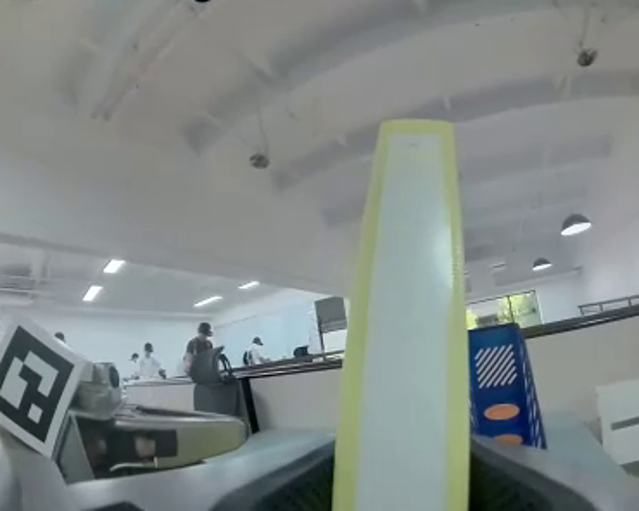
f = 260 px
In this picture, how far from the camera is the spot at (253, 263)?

4.13 m

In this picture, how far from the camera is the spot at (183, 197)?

3.30 m

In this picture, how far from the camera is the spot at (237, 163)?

3.76 m

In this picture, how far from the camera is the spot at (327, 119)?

3.20 m

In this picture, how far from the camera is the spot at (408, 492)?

0.05 m

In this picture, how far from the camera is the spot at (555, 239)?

4.42 m

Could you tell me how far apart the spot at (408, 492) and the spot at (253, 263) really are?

4.20 m

